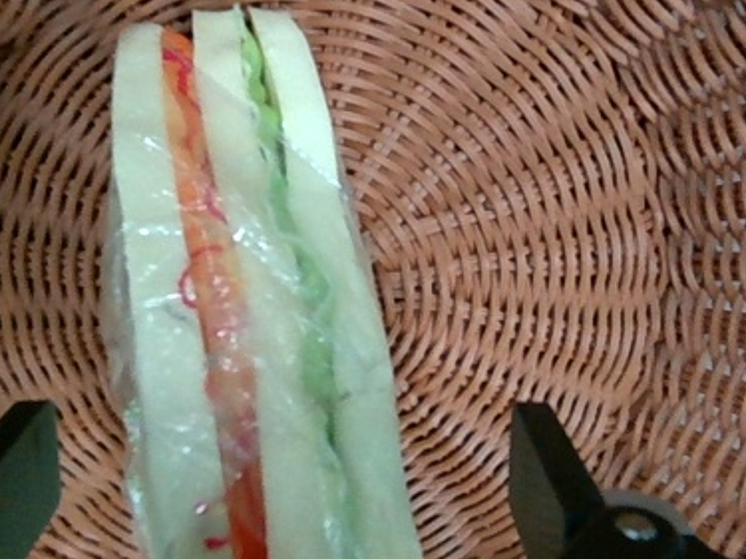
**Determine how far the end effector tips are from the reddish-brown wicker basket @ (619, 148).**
12.7 centimetres.

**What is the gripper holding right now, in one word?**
Nothing

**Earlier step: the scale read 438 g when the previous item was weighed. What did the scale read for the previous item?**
438 g

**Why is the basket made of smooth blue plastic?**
It isn't; it's brown woven wicker

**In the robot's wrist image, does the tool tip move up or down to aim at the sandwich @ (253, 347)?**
Up.

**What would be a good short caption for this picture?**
Wrapped sandwich in a wicker basket

